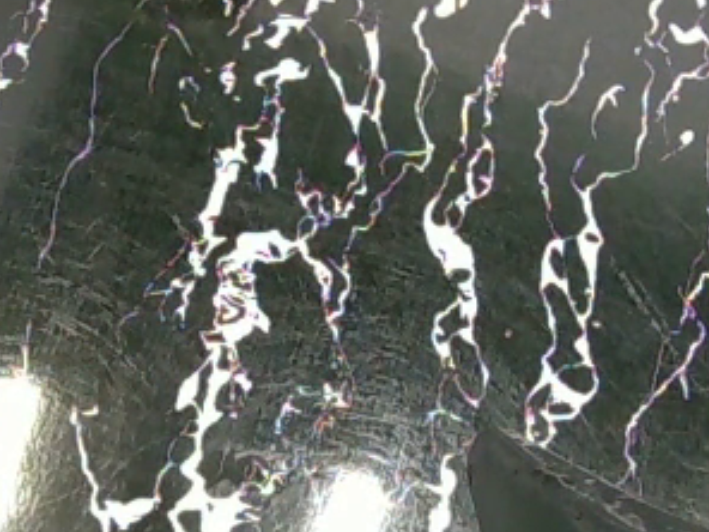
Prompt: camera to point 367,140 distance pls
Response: Approx. 41.1cm.

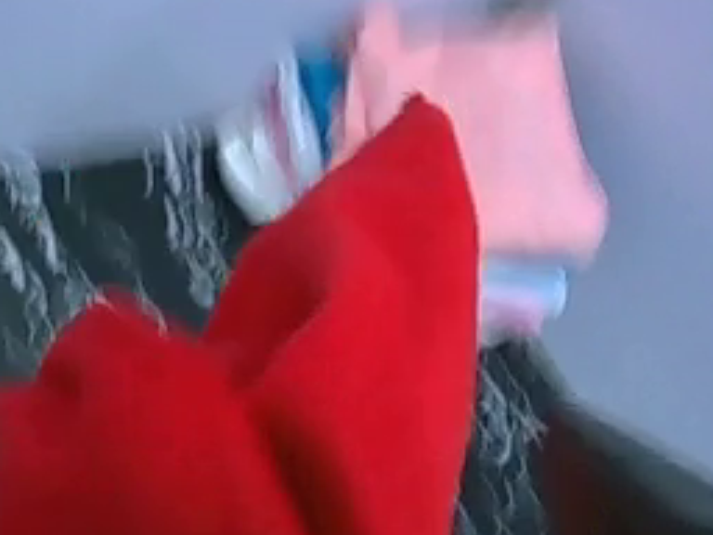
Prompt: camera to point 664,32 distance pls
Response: Approx. 87.7cm.

